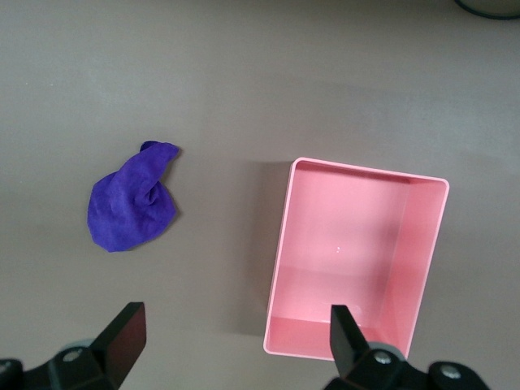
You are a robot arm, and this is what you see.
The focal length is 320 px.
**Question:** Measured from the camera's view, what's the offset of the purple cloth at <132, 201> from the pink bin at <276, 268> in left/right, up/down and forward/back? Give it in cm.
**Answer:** left 24.2, then up 10.9, then forward 1.3

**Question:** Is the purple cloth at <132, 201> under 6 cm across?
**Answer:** No

